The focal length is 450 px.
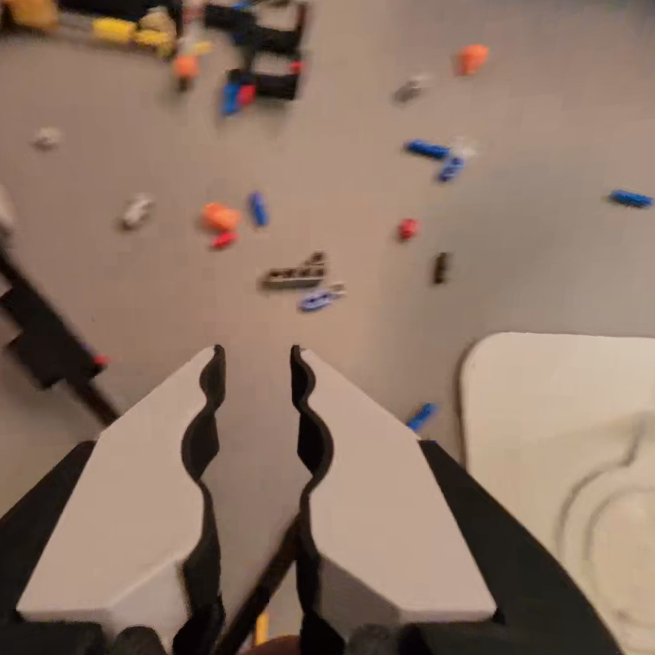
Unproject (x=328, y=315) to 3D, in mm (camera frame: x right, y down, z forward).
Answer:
(-2, -4, 236)

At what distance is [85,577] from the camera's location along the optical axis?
57 millimetres

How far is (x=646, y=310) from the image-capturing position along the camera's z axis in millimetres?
296

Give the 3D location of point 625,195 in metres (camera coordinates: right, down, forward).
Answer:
(0.169, -0.072, 0.311)

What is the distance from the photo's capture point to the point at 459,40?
319 mm

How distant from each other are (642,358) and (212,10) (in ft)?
0.981

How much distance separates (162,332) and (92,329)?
32 mm

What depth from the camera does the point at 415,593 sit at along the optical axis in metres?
0.063

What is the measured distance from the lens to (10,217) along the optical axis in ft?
0.612

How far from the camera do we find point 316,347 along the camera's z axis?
0.229 meters

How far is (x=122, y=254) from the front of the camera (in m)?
0.214

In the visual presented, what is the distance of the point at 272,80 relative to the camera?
0.256 metres

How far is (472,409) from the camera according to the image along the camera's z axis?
240 millimetres

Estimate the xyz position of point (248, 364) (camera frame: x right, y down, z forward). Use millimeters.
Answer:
(-40, 19, 216)
